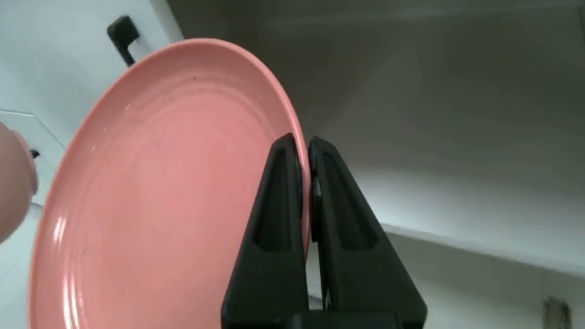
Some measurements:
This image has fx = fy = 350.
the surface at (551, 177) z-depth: 0.37 m
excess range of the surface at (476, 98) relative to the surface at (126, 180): 0.29 m
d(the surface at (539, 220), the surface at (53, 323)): 0.40 m
